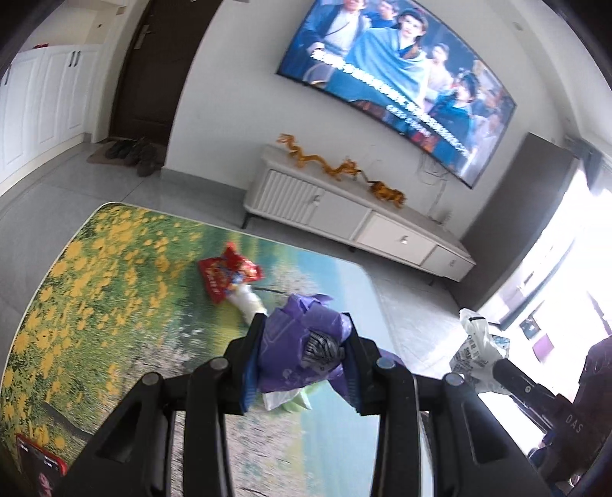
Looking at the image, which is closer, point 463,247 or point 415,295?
point 415,295

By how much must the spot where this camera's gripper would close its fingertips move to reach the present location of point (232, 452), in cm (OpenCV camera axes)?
(-7.1, 16.3, 3.7)

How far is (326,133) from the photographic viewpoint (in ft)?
3.943

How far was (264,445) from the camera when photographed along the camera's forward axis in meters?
0.187

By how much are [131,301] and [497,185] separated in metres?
2.440

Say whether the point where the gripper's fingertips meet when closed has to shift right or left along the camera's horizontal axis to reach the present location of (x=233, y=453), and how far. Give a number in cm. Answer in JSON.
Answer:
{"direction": "left", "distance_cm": 6.9}

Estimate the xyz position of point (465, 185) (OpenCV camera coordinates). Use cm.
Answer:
(121.8, -53.9, 138.8)

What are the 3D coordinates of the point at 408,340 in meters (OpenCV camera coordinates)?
(0.574, 0.455, 1.130)

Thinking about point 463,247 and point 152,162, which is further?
point 463,247

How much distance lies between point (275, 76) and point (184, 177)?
2.692 ft

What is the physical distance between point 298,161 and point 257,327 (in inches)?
47.12

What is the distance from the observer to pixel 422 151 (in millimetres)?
1307

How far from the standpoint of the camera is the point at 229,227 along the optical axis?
1.212 meters

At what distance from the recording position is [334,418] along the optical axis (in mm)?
241

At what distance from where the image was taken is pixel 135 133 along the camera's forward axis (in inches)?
57.94

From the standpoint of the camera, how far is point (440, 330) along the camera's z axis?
133.2 centimetres

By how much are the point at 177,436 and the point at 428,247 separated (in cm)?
164.8

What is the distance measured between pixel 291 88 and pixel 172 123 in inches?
44.19

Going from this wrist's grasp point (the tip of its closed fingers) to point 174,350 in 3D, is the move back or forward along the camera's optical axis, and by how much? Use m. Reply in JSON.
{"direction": "forward", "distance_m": 0.098}

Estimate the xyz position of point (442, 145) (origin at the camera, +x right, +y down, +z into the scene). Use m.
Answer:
(0.900, -0.719, 1.195)

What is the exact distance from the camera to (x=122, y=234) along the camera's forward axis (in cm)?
30.6

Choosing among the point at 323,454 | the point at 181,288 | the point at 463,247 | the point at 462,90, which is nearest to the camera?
the point at 323,454

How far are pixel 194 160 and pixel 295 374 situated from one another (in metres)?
1.474

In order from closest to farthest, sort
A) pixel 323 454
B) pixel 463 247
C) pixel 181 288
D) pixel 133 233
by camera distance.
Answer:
pixel 323 454 < pixel 181 288 < pixel 133 233 < pixel 463 247

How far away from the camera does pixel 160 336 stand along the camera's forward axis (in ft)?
0.756

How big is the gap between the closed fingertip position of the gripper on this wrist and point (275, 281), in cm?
25.8

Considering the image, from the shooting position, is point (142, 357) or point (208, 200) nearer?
point (142, 357)
